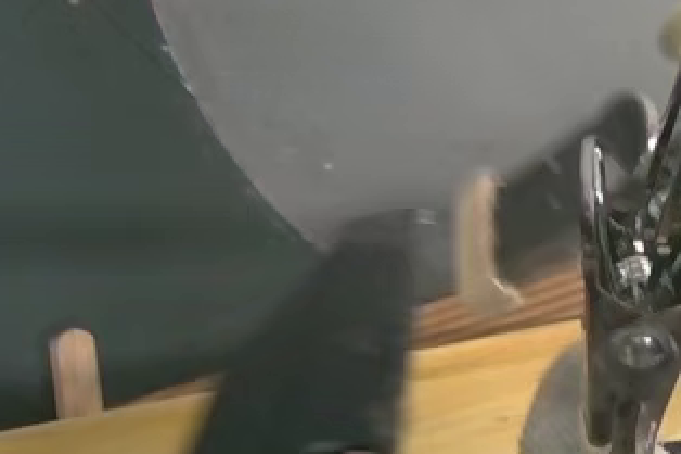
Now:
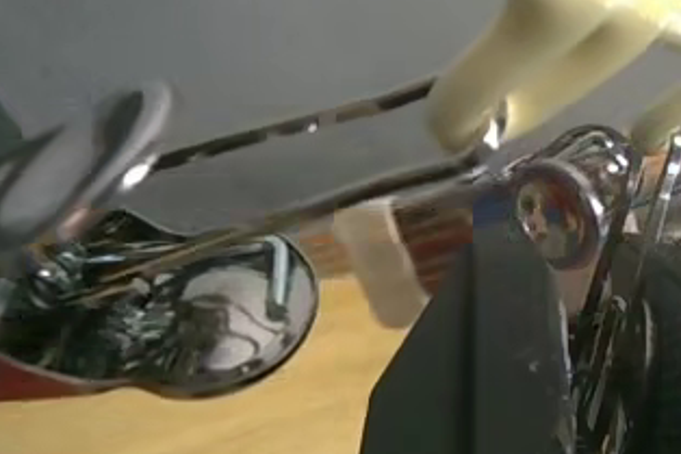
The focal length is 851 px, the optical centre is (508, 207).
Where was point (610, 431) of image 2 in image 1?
on the gripper
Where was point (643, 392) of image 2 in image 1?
on the gripper
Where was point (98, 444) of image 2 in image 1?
out of view
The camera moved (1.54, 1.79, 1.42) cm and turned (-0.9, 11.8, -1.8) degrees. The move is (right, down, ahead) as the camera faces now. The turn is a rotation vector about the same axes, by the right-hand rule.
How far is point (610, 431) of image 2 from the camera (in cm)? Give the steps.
Same point in image 1: it moves with the camera, so can't triangulate
Estimated depth: about 8.0 cm
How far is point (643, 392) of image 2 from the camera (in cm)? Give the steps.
Same point in image 1: it moves with the camera, so can't triangulate
Estimated depth: about 7.6 cm
